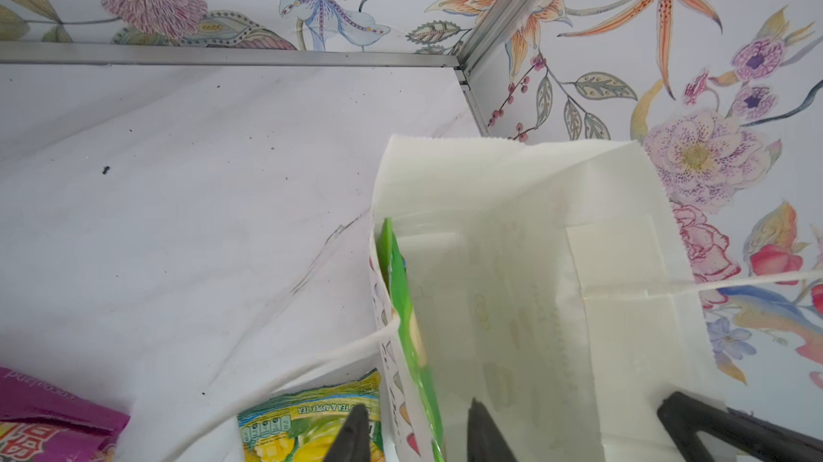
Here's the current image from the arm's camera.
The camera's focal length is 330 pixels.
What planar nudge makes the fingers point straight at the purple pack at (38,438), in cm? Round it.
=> Left 24 cm, down 11 cm
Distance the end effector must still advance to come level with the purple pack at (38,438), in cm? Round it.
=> 7 cm
